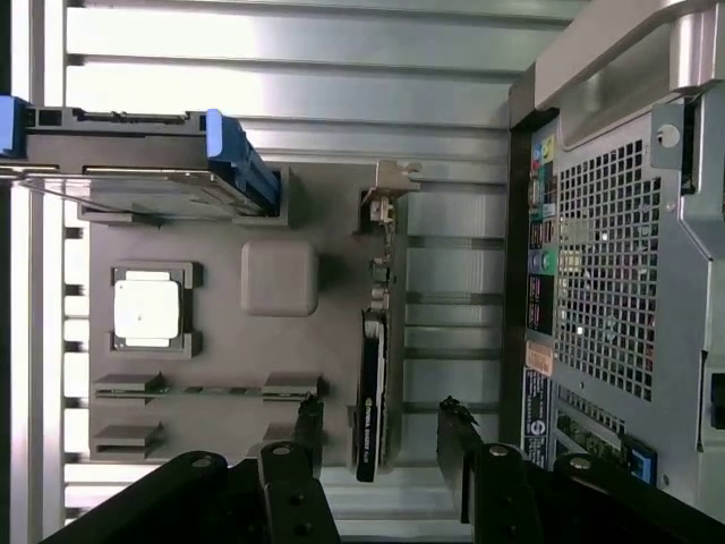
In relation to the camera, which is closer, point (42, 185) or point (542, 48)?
point (42, 185)

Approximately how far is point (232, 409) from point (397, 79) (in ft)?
0.848

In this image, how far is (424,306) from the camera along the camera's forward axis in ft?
1.051

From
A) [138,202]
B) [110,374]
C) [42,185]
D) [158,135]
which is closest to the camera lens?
[158,135]

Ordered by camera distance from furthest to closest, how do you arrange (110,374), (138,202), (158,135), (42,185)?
(110,374) > (138,202) > (42,185) > (158,135)

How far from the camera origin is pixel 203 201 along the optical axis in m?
0.219

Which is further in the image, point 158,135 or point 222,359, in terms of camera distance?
point 222,359

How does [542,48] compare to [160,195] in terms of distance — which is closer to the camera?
[160,195]

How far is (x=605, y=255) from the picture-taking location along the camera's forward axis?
21.5cm

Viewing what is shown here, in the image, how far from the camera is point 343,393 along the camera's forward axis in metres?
0.313

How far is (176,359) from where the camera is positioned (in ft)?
1.009

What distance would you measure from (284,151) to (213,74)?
74 millimetres

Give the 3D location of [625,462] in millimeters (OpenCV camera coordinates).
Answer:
(116, 82, 194)

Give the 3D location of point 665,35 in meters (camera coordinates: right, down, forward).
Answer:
(0.121, -0.096, 0.176)

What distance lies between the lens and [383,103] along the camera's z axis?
315 millimetres

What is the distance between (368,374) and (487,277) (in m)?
0.130

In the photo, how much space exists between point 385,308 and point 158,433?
0.627ft

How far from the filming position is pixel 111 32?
0.310 metres

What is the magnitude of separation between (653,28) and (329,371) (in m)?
0.254

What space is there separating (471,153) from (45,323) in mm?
325

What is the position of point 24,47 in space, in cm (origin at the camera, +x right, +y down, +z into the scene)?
(-23.4, -16.0, 30.7)

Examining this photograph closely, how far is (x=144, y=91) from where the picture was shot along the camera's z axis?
31.1cm

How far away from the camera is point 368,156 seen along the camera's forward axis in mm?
316
